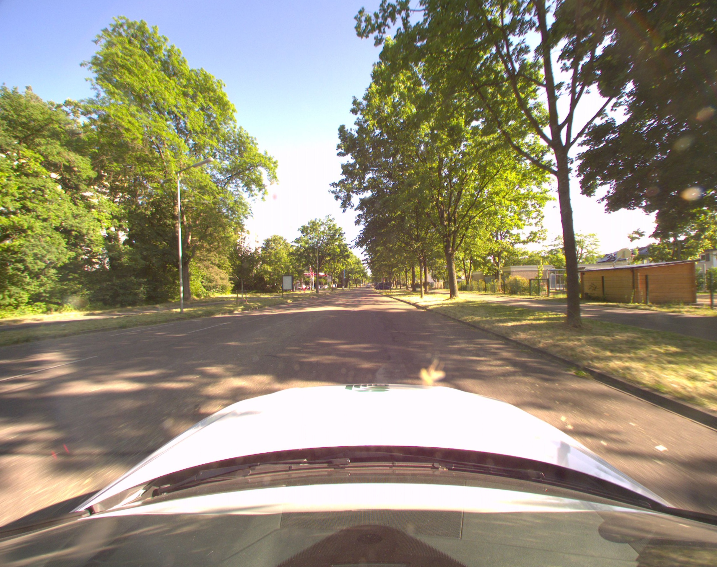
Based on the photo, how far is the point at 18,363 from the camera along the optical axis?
20.1 ft

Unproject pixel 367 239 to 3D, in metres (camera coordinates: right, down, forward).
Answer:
(0.35, -3.92, 25.02)

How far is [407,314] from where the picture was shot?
13.5m

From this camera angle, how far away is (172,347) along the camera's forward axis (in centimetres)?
692

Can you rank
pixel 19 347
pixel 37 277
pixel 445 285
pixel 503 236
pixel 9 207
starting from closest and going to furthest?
pixel 19 347 → pixel 9 207 → pixel 37 277 → pixel 503 236 → pixel 445 285

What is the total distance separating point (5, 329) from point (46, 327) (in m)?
1.79

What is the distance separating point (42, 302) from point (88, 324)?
333 inches

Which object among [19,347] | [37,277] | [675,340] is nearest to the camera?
[675,340]

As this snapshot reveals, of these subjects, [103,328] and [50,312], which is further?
[50,312]

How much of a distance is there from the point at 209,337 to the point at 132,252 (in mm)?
18297

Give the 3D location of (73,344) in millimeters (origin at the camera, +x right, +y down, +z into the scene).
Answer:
(-9190, 1941, 8487)

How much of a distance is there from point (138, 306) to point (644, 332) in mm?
29072

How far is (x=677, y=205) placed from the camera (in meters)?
12.0

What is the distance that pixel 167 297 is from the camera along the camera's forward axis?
2438 centimetres

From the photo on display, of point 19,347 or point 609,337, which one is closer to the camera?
point 609,337

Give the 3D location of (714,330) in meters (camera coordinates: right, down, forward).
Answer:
(8.87, 1.23, 6.79)

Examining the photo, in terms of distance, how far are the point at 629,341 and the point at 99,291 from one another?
27.5m

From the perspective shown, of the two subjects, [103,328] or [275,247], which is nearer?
[103,328]

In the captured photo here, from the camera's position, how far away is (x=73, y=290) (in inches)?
672

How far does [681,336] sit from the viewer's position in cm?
621

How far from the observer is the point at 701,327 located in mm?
7243

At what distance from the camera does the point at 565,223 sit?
7652 mm

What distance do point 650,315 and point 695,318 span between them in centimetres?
109
